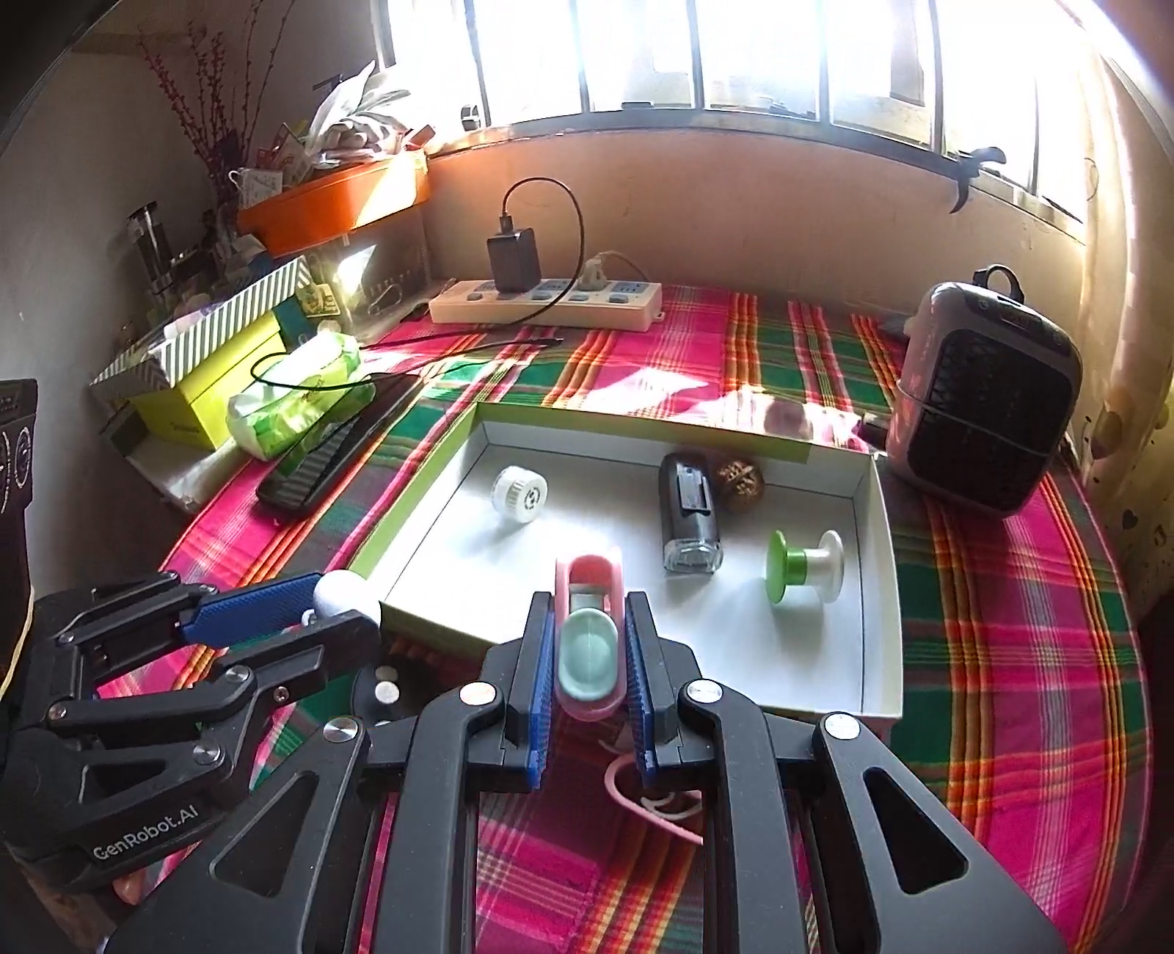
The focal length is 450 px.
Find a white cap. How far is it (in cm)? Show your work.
Pixel: (519, 492)
Edge pixels: (493, 485), (543, 503)
Span in the image = sqrt((543 - 493)^2 + (503 - 485)^2) = 53 px
Real span: about 2.9 cm
Distance = focal length * real span / span in the image = 450 * 2.9 / 53 = 24.6 cm
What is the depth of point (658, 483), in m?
0.25
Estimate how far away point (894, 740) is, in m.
0.14
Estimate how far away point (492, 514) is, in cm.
25.3
